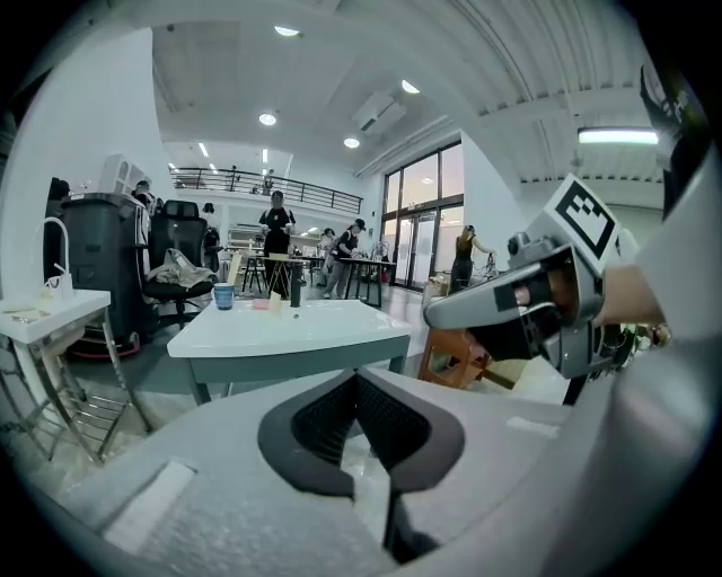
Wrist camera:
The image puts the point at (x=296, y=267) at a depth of 0.68 meters.
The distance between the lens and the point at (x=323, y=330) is 0.49 meters.
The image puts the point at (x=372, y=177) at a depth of 6.18 meters.
